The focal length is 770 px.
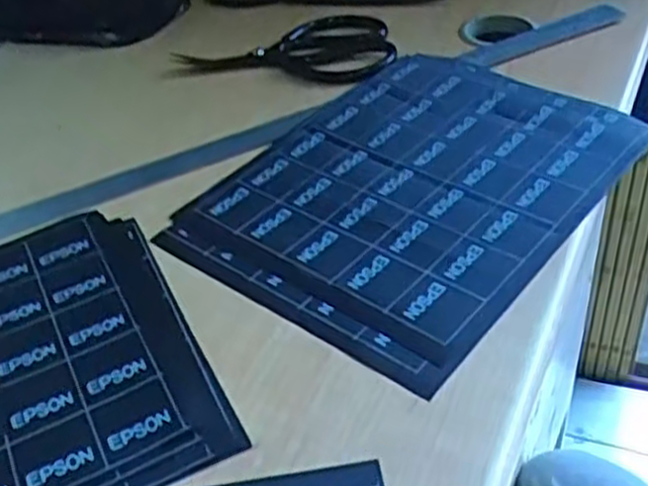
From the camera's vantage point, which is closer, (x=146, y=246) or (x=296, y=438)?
(x=296, y=438)

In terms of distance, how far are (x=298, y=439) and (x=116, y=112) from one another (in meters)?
0.374

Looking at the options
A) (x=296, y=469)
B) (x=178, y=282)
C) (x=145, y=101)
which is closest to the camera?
(x=296, y=469)

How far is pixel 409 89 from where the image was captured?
601 mm

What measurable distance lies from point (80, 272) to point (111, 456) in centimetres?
14.2

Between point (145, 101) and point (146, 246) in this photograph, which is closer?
point (146, 246)

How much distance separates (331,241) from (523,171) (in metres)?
0.139

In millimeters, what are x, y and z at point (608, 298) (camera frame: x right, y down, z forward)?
(429, 83, 1172)

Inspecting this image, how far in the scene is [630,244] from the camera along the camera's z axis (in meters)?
1.091

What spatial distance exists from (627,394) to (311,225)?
960 mm

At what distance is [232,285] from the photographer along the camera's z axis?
1.510ft

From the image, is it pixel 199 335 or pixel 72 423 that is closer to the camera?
pixel 72 423

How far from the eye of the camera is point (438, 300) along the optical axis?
43.3cm

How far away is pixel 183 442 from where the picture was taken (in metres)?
0.375

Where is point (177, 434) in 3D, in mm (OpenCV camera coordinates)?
(-71, 93, 379)

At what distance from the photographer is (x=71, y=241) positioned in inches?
19.84

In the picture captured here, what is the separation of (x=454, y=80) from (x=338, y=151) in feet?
0.397

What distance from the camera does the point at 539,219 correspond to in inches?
18.73

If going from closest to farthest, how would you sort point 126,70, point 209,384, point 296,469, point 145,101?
point 296,469, point 209,384, point 145,101, point 126,70

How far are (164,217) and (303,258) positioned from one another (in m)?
0.105

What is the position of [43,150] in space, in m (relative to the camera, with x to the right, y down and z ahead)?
(-0.228, -0.075, 0.624)

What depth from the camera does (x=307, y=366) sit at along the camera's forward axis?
0.407 meters

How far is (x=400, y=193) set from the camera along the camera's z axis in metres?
0.509
